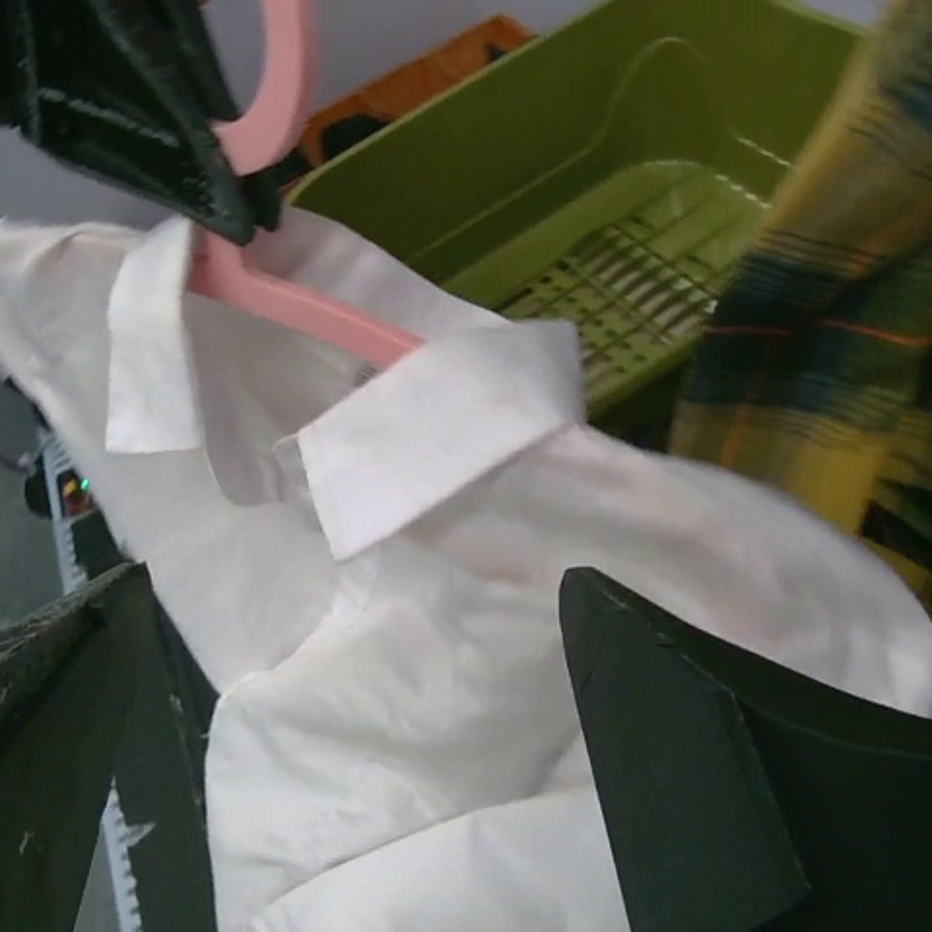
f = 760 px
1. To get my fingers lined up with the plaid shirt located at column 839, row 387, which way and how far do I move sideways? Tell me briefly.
165mm right, approximately.
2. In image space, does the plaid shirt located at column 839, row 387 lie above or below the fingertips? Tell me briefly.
The plaid shirt located at column 839, row 387 appears above the fingertips in the picture.
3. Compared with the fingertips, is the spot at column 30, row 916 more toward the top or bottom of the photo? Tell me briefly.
The spot at column 30, row 916 is nearer the bottom of the photo than the fingertips.
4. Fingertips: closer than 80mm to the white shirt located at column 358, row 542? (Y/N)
N
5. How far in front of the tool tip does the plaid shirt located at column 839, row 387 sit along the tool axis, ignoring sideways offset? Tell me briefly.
It's 110mm.
